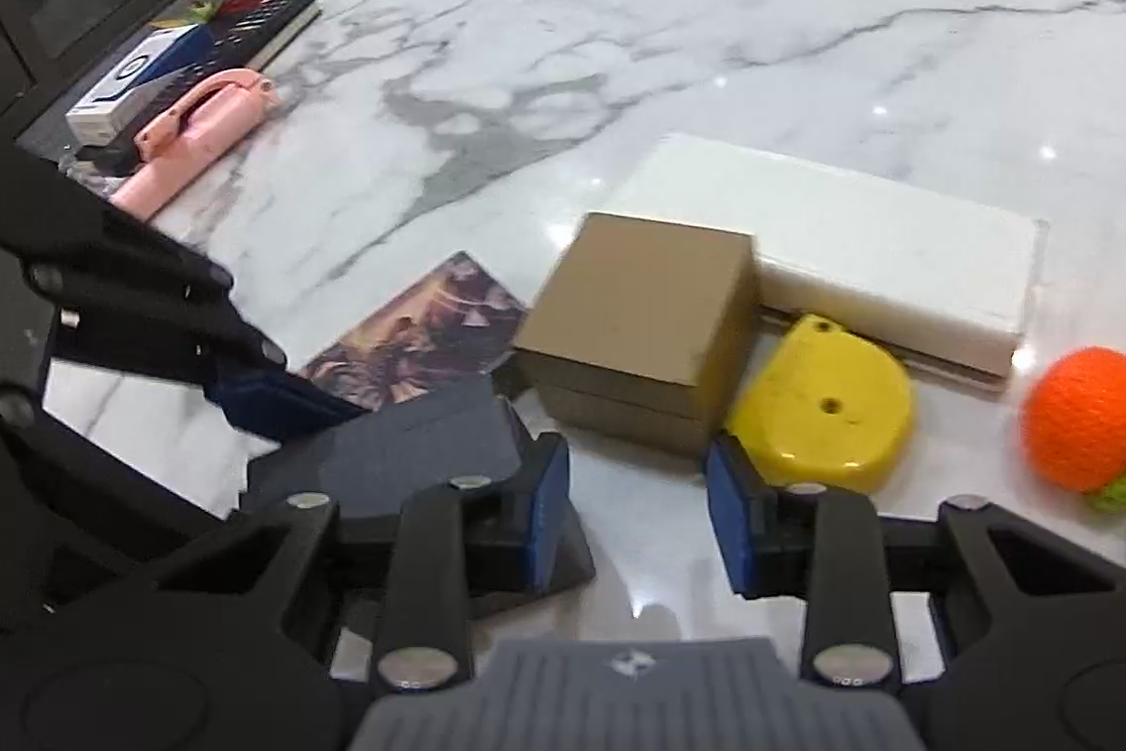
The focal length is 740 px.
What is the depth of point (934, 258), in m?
0.23
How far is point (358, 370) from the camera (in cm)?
24.4
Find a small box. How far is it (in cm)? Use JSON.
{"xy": [636, 339], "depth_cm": 20.8}
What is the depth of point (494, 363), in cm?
23.7
